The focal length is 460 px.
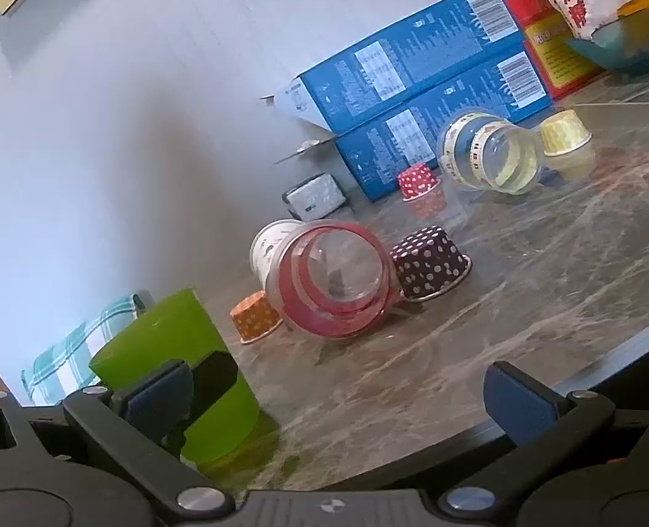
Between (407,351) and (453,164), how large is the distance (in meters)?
0.199

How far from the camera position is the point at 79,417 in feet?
0.250

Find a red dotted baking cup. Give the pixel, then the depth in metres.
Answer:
(418, 183), 0.513 metres

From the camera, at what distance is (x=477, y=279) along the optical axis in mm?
253

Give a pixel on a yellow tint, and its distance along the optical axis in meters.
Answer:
(492, 149), 0.324 meters

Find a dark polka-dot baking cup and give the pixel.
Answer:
[431,263]

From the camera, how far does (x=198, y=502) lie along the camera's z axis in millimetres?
56

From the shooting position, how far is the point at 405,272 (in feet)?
0.893

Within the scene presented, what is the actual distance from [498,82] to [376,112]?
0.178 m

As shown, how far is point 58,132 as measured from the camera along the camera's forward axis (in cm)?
88.9

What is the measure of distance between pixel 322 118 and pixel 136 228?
545 mm

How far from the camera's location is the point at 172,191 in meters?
0.917

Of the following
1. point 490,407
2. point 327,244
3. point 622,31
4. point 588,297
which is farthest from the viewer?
point 622,31

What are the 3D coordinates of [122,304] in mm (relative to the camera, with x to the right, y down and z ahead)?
(-435, 89, 923)

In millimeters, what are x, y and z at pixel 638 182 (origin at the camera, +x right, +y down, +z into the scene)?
(190, -49, 229)

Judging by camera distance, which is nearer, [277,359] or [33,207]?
[277,359]

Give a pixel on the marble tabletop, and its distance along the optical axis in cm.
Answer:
(622, 239), 19.3 cm

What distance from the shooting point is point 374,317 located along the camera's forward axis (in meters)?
0.273

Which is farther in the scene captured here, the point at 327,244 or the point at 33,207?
the point at 33,207

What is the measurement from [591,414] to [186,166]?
0.918 metres

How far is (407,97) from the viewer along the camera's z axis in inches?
23.15
